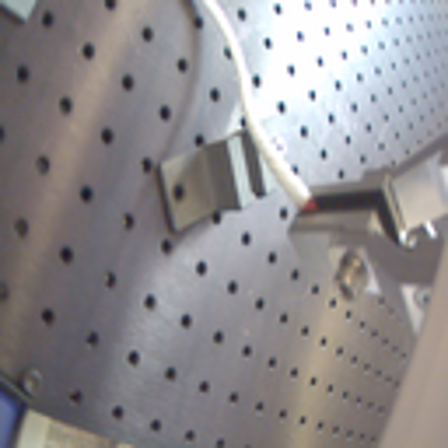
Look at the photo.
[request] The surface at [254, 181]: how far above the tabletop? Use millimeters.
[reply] The surface at [254, 181] is 18 mm above the tabletop.
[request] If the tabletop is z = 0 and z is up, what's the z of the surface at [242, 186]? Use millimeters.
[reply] Measured up from the tabletop, the surface at [242, 186] is at 28 mm.
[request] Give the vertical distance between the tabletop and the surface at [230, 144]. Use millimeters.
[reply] The surface at [230, 144] is 28 mm above the tabletop.
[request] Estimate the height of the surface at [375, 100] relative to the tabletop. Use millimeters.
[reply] Relative to the tabletop, the height of the surface at [375, 100] is 0 mm.
